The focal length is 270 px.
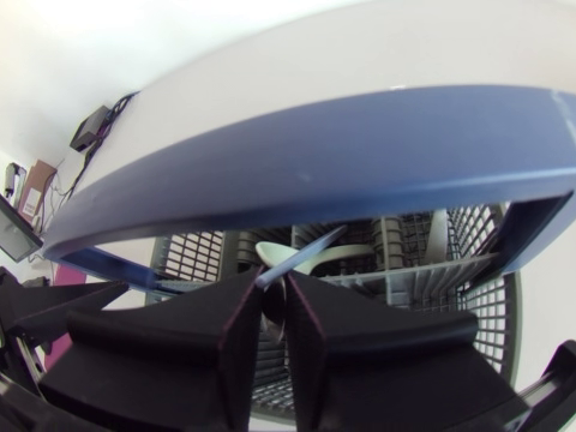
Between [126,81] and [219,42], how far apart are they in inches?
14.47

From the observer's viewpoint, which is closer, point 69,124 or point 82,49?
point 82,49

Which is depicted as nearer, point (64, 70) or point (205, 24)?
point (205, 24)

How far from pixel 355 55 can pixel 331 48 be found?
0.05 metres

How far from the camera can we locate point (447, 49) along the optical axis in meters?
0.27

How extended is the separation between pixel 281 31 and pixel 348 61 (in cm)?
21.4

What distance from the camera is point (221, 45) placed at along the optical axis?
0.55 metres

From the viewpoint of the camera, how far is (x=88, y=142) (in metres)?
0.75

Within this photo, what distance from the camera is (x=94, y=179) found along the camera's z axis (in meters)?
0.62

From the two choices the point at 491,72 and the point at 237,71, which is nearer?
the point at 491,72

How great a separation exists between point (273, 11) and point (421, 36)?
319 mm

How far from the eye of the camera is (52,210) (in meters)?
0.79

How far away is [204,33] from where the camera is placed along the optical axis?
513mm

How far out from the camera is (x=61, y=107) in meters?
0.79

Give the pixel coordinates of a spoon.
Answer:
(342, 253)

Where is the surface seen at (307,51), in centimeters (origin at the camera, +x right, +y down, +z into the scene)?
(3.5, -27.2, 39.3)

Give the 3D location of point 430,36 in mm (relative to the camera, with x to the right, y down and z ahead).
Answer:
(211, -256, 293)

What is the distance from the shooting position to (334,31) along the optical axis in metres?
0.39
